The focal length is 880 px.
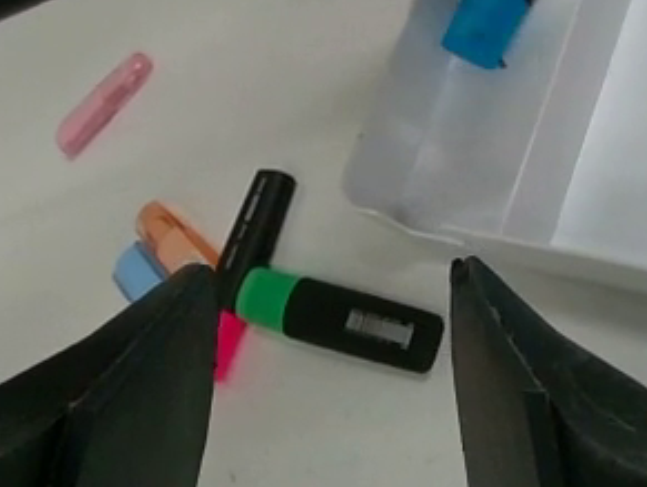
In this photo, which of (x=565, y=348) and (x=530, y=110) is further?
(x=530, y=110)

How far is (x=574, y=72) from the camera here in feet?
1.048

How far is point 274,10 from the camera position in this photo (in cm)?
49.7

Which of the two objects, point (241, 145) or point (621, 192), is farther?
point (241, 145)

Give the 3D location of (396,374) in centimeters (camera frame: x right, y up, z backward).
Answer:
(3.0, -5.2, -35.5)

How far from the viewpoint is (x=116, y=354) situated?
0.103 metres

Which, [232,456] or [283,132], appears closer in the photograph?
[232,456]

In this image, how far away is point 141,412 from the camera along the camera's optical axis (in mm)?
102

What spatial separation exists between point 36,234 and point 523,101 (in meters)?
0.355

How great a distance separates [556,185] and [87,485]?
26.6 centimetres

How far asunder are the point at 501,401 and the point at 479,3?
297 millimetres

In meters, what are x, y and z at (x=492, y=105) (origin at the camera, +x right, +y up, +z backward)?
(0.072, 0.058, -0.366)

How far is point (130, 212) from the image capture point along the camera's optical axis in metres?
0.519

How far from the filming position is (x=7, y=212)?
0.620 m

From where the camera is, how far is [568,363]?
0.096m

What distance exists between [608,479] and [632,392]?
0.033m

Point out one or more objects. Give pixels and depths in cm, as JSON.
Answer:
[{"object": "pink marker", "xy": [254, 230], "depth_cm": 42.2}, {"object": "pink cap", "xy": [107, 105], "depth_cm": 56.7}, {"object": "green marker", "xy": [336, 321], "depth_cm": 36.7}]

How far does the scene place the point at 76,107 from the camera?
1.914 ft
